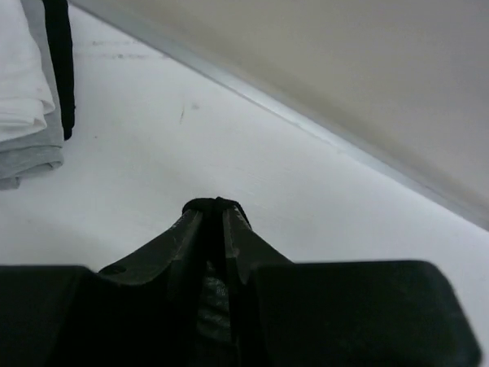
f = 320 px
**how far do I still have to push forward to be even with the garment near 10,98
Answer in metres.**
0.116 m

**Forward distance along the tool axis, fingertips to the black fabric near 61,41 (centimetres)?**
21.9 cm

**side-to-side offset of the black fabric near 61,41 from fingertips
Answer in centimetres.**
15.5 cm left

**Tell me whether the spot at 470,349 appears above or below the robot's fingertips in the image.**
below

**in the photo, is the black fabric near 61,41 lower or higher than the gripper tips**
higher

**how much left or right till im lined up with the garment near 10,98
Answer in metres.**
0.157 m left

